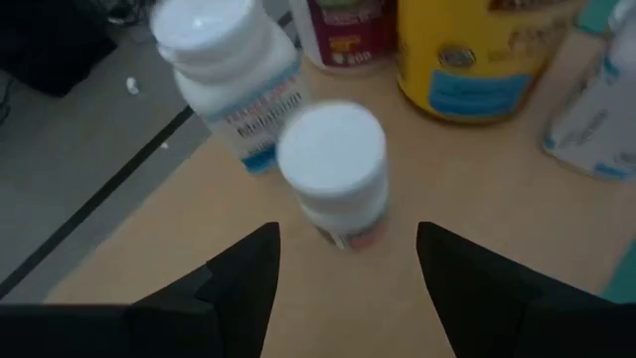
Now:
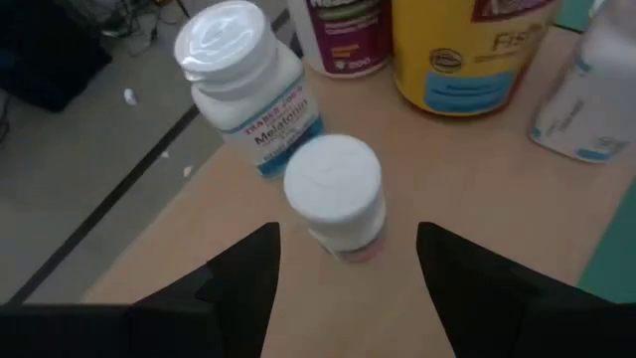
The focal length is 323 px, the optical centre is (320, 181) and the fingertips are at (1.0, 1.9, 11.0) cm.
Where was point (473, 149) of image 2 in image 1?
[479, 158]
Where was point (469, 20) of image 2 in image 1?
[486, 9]
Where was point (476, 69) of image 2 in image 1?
[488, 69]
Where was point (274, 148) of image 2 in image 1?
[260, 142]
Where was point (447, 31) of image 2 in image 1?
[459, 21]
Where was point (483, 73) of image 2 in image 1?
[496, 74]
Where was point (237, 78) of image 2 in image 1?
[220, 61]
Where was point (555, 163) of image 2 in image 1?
[569, 178]
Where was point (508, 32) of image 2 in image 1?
[528, 27]
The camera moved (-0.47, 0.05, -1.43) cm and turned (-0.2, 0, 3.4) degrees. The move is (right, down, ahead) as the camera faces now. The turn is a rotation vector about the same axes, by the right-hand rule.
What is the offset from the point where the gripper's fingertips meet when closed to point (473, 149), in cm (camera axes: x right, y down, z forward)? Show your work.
Match in image 1: (479, 158)
Lens distortion: small
Without the rotation = (479, 158) rotated by (0.2, 0, -3.4) degrees = (477, 147)
Parallax in x = 477 - 473 = 4 px, too small to triangulate
Depth by eye ~ 17.2 cm
Right of the camera = (x - centre x) * depth / focal length = (473 - 320) * 17.2 / 323 = 8.1 cm
Down from the camera = (y - centre y) * depth / focal length = (149 - 181) * 17.2 / 323 = -1.7 cm
Offset = (right, down, depth) - fingertips = (8.1, -1.7, 17.2) - (1.0, 1.9, 11.0) = (7.1, -3.6, 6.2) cm
Between the fingers? no
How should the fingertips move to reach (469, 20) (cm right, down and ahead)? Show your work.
Match in image 1: (486, 9)
Lens distortion: small
Without the rotation = (486, 9) rotated by (0.2, 0, -3.4) degrees = (476, -2)
Parallax in y = -2 - 20 = -22 px
Pixels from centre = -2 - 181 = -183 px
Depth = (focal length * move down - pixels from centre * move ahead) / parallax = (323 * 0.05 - (-183) * (-1.43)) / (-22) = (16.15 - 261.69) / (-22) = -245.54 / (-22) = 11.2 cm
Right of the camera = (x - centre x) * depth / focal length = (469 - 320) * 11.2 / 323 = 5.2 cm
Down from the camera = (y - centre y) * depth / focal length = (20 - 181) * 11.2 / 323 = -5.6 cm
Offset = (right, down, depth) - fingertips = (5.2, -5.6, 11.2) - (1.0, 1.9, 11.0) = (4.2, -7.5, 0.2) cm
Between the fingers? no
